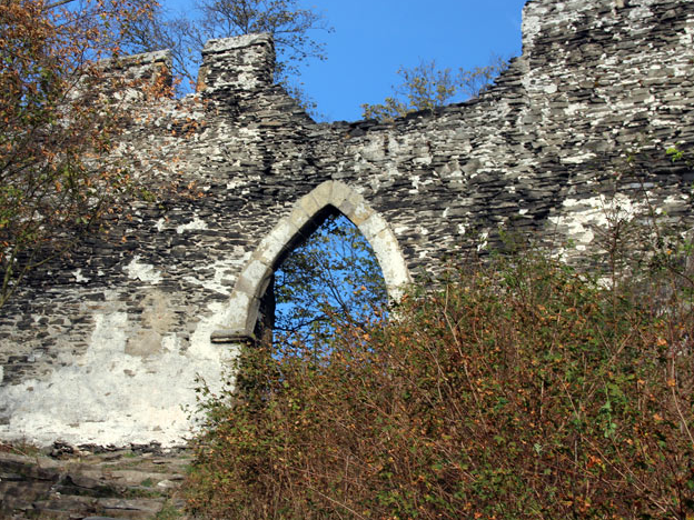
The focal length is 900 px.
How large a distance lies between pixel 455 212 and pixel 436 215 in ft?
0.69

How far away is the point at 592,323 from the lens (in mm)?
5462

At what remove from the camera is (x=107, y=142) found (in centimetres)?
879

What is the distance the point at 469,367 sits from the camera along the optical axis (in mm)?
5415

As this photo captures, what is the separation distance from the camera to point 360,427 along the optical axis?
616 centimetres

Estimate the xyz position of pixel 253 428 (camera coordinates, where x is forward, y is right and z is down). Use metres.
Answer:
(7.68, -0.79, 1.42)

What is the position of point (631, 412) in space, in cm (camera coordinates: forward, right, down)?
(426, 135, 73)

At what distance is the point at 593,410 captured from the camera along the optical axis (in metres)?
4.65

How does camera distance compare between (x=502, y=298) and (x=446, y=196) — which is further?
(x=446, y=196)

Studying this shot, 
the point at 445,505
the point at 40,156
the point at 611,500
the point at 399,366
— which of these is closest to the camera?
the point at 611,500

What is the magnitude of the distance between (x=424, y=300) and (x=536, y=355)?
1.69 meters

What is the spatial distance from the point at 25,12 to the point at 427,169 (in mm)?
4258

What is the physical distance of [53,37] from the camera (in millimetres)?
8468

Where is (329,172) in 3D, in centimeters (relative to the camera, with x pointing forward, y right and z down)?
(1024, -19, -99)

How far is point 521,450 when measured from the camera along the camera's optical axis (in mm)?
4616

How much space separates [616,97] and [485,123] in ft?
4.54

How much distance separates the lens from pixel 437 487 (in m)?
4.84

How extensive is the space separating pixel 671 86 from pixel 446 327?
4.46 metres

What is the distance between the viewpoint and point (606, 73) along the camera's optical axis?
920cm

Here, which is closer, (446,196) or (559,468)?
(559,468)

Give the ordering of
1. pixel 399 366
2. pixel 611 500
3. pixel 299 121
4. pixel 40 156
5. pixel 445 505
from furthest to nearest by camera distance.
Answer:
pixel 299 121 → pixel 40 156 → pixel 399 366 → pixel 445 505 → pixel 611 500

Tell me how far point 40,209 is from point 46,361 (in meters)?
2.58

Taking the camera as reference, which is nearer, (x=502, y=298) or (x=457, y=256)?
(x=502, y=298)
